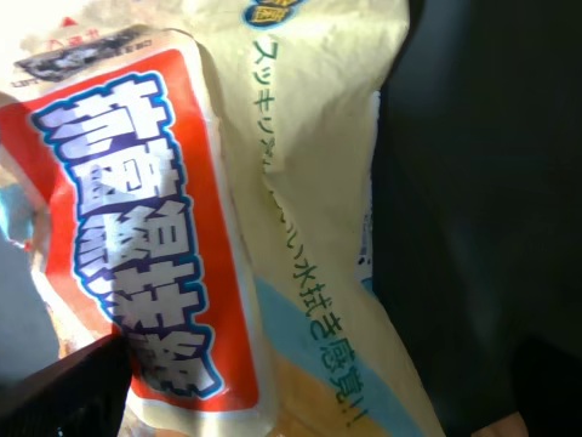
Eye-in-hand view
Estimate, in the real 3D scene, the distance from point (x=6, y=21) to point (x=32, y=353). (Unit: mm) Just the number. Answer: 111
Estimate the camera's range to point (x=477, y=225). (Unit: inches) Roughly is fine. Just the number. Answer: 5
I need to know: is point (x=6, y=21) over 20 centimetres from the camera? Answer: no
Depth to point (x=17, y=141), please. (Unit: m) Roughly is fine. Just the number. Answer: 0.10
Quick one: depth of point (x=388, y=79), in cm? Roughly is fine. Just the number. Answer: 12
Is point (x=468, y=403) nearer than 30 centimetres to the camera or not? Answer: yes
